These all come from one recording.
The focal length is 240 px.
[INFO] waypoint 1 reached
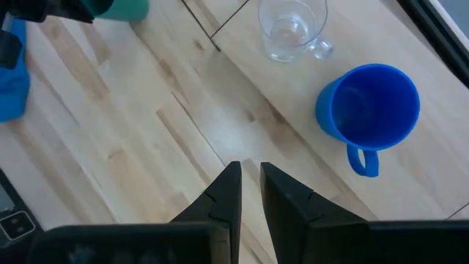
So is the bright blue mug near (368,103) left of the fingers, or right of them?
right
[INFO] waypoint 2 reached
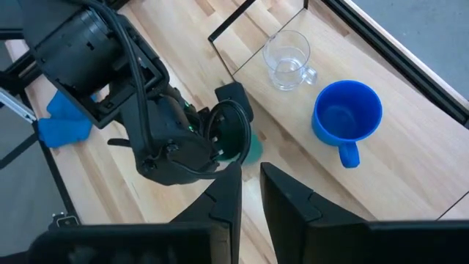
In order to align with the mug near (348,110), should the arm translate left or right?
right
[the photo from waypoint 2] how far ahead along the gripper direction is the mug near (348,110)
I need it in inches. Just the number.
11.5
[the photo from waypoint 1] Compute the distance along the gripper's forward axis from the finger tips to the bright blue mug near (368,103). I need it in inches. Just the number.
8.2
